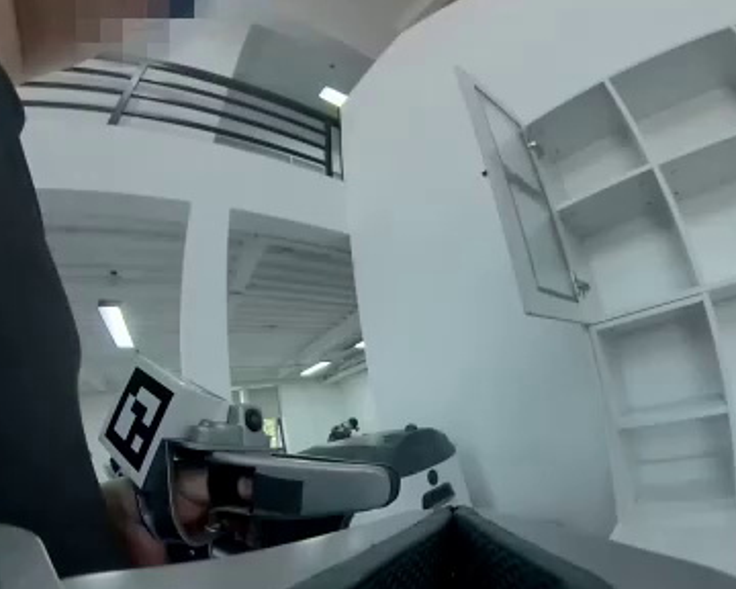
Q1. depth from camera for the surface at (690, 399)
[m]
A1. About 0.476 metres

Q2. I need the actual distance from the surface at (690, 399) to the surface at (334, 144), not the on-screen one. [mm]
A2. About 2924 millimetres

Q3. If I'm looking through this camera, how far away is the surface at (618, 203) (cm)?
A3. About 66.0 centimetres

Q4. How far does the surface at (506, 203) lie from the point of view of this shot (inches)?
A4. About 21.2 inches

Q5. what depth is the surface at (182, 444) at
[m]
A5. About 0.162 metres

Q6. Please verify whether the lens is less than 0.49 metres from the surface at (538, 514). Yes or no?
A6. No

